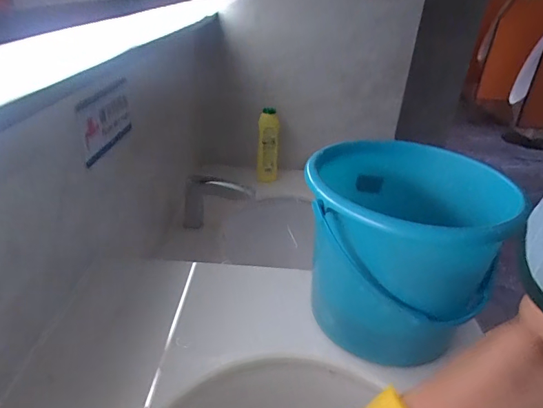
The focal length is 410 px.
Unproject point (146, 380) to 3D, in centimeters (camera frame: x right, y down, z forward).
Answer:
(-18.5, 26.2, 60.5)

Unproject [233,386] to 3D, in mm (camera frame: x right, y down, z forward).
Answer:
(-45, 219, 491)

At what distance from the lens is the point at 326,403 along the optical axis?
1.633 feet

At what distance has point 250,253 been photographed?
1269 millimetres

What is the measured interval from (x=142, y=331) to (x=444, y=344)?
0.44 meters

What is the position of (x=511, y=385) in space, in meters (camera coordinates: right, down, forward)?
(0.203, 0.153, 0.345)

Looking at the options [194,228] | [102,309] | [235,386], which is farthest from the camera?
[194,228]

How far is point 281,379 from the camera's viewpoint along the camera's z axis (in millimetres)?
509

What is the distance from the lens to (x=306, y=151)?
1390 mm

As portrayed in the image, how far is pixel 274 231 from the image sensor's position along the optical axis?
127.7 centimetres

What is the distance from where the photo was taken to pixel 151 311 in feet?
2.17

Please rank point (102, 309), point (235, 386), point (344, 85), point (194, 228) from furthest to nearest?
point (344, 85), point (194, 228), point (102, 309), point (235, 386)

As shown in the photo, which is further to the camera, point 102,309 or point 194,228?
point 194,228

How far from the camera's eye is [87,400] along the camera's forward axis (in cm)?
52.6

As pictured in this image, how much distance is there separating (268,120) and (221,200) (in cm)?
34.8

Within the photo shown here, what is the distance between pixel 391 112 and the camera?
52.14 inches

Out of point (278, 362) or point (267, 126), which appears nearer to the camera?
point (278, 362)

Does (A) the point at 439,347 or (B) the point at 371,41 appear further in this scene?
(B) the point at 371,41

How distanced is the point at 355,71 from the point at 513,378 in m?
1.05

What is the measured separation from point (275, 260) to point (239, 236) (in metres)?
0.16

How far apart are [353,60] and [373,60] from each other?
0.06 metres

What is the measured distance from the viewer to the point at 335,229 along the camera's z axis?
0.45 meters

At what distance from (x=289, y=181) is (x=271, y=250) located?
0.739 feet
